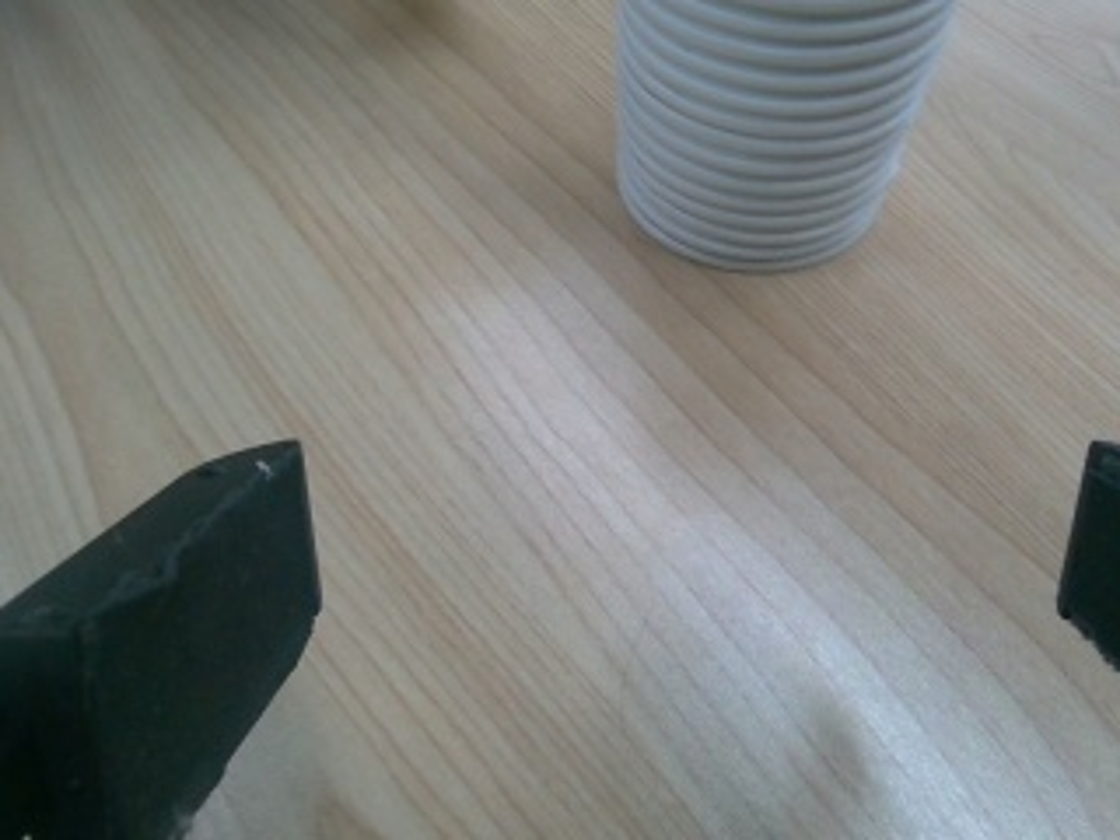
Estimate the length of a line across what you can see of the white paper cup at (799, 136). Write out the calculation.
Real size: about 6.5 cm
Opposite edges: (621, 136), (904, 136)
Apparent size = 904 - 621 = 283 px
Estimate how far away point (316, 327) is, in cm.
18.4
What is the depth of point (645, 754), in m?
0.14
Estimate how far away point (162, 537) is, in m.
0.07
